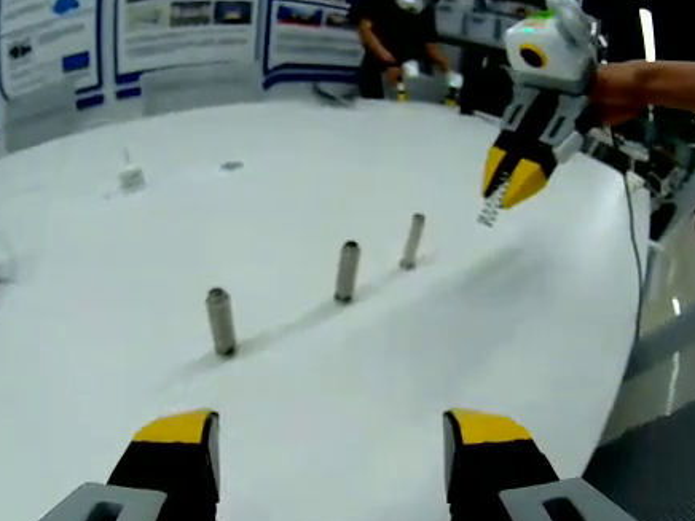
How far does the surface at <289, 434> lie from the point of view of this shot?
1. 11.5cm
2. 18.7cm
2
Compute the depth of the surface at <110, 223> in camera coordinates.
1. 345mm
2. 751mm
1
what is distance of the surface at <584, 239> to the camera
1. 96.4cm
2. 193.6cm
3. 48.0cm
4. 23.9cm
3
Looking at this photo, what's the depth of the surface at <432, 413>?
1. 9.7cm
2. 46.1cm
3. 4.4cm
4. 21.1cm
4
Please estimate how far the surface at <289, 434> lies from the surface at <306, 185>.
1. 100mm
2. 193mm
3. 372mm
3
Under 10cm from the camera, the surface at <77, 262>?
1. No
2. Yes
1
